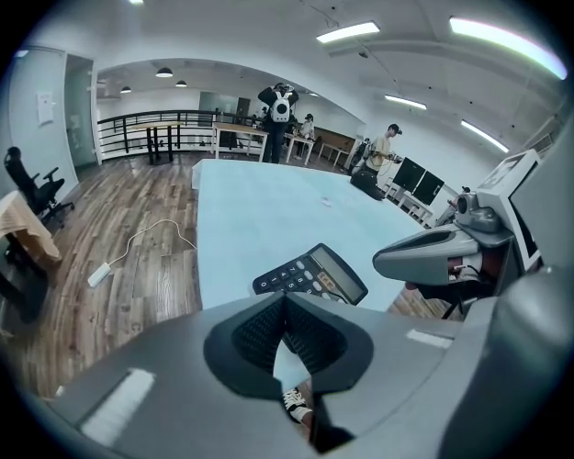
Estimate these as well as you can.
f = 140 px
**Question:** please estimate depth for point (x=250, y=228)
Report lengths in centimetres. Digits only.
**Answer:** 29.6

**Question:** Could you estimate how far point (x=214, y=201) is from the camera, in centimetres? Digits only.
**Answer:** 33.1

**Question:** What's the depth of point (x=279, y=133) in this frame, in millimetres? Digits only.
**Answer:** 2435

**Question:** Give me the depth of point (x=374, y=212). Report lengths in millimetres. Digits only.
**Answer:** 604

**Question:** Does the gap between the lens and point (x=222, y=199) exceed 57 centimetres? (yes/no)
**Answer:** No

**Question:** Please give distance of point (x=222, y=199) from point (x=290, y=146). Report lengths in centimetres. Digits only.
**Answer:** 374.7

